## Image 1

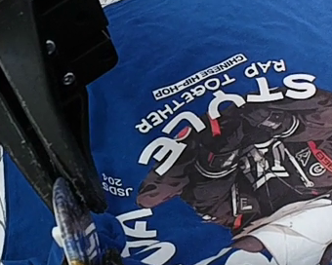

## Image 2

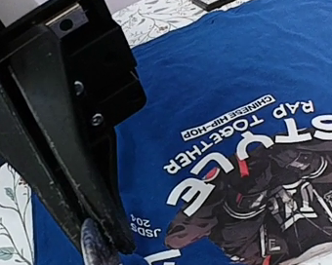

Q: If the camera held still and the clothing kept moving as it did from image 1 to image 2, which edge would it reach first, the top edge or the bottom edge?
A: the bottom edge
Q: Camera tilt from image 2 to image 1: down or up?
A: down
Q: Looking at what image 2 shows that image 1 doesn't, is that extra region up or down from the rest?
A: up
